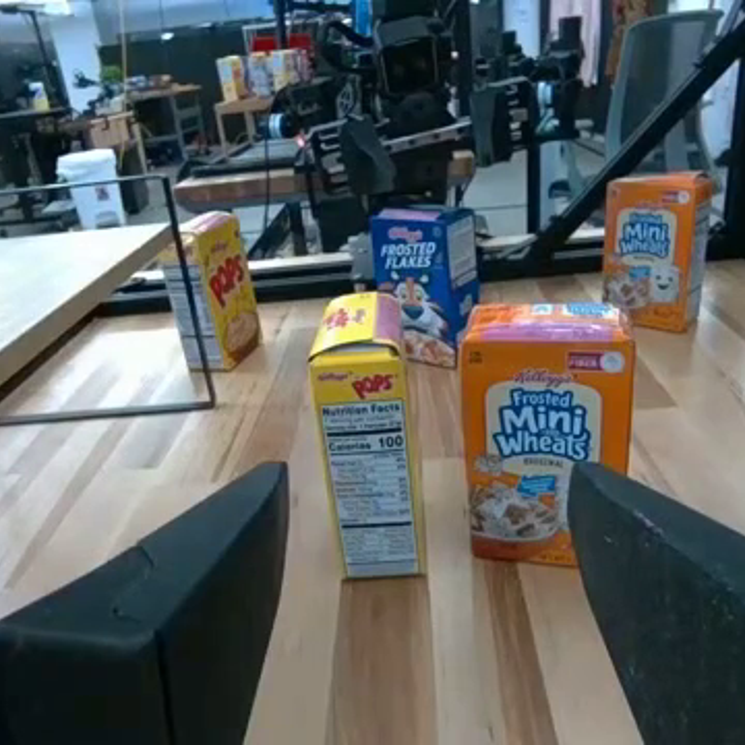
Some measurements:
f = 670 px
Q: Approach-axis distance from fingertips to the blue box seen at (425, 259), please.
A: 17 inches forward.
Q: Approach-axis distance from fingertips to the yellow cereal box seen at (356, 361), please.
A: 7 inches forward.
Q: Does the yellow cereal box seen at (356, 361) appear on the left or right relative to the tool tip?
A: From what I can see, left.
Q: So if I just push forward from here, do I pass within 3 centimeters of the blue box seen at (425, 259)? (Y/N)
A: N
